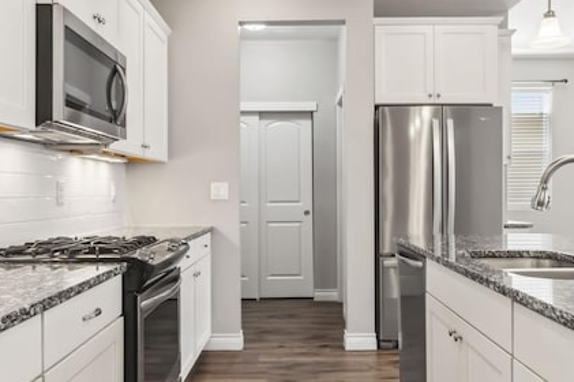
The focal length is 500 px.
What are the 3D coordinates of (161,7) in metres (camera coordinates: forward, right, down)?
(3.60, -0.91, -1.33)

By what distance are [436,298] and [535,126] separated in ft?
15.9

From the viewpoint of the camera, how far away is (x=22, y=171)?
2.18 metres

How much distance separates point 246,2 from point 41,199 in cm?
208

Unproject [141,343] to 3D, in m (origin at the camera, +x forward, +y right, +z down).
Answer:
(1.72, -0.51, 0.53)

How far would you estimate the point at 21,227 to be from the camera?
217cm

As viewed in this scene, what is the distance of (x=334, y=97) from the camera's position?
539 cm

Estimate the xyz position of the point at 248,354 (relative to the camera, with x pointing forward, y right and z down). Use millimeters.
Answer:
(3504, -270, 1157)

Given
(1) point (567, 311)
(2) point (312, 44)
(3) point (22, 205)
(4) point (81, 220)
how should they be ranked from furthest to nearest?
(2) point (312, 44), (4) point (81, 220), (3) point (22, 205), (1) point (567, 311)

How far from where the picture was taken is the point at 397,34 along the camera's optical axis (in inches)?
146

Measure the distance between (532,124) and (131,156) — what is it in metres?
5.03

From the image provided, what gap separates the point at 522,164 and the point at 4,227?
5.72 metres

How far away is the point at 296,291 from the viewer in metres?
5.40

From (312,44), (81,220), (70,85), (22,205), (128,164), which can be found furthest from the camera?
(312,44)

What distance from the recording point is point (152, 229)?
3297 millimetres

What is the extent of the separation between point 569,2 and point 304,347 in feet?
13.9

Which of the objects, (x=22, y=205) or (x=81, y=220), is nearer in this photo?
(x=22, y=205)

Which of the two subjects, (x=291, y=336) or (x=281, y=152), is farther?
(x=281, y=152)

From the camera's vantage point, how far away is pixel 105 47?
2.17 m

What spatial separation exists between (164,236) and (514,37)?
4.83 m

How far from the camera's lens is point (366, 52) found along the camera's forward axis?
3.64 metres

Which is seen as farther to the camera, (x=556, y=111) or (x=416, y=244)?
(x=556, y=111)

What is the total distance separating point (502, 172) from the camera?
12.1 ft
